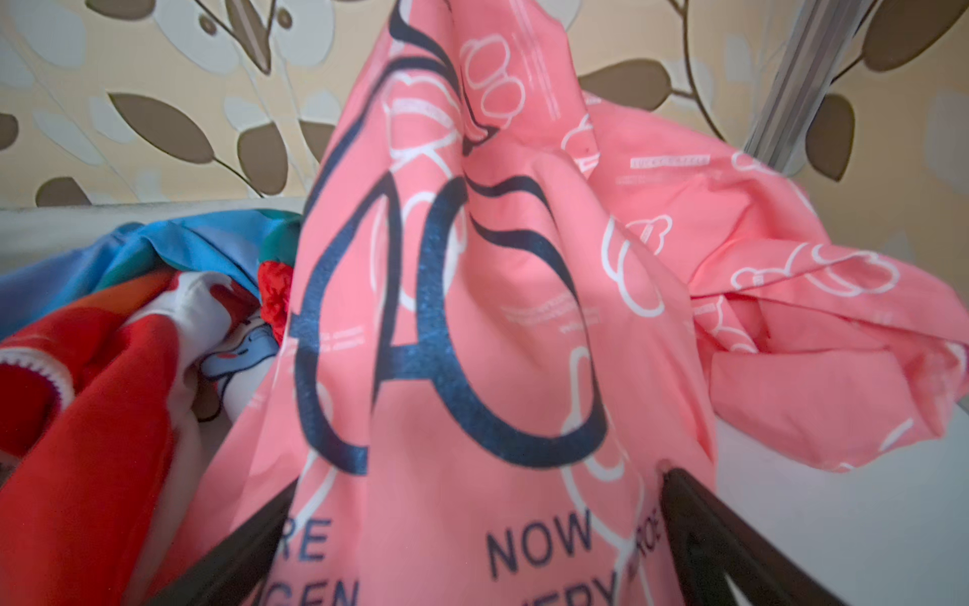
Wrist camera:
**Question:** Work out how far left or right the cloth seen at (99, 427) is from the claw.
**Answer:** left by 5.7 in

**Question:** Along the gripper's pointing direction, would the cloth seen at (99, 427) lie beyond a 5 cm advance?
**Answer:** no

